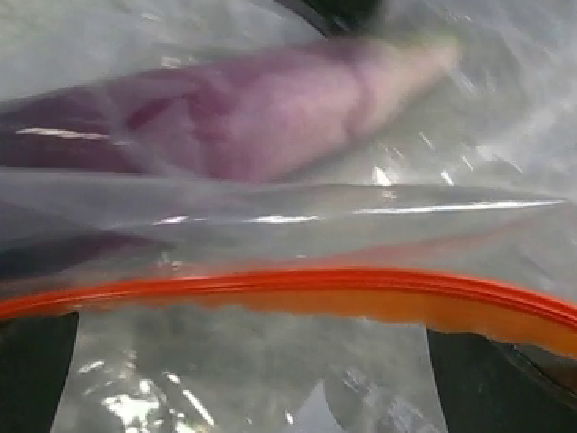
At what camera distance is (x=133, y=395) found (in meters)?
0.18

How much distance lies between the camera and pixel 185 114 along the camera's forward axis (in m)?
0.16

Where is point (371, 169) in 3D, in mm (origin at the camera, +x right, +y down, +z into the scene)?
(24, -14, 184)

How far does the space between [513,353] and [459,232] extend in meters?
0.08

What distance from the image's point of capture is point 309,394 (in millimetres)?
173

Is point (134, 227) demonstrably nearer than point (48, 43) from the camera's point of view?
Yes

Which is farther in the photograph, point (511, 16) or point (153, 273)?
point (511, 16)

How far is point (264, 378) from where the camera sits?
17.5 centimetres

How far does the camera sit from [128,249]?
0.16 metres

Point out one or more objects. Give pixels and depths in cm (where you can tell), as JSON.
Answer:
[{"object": "zip-top bag", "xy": [513, 90], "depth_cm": 18.6}, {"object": "orange zip strip", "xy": [385, 295]}]

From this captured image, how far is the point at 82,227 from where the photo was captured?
5.82 inches

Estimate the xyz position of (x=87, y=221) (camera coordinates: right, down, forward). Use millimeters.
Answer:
(-49, 1, 148)

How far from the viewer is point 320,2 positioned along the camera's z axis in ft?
0.50

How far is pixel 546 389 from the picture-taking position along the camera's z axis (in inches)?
3.42

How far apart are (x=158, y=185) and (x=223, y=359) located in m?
0.05

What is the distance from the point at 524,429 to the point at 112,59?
6.31 inches

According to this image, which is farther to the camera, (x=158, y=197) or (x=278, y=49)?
(x=278, y=49)

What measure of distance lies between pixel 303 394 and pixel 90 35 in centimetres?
13.0
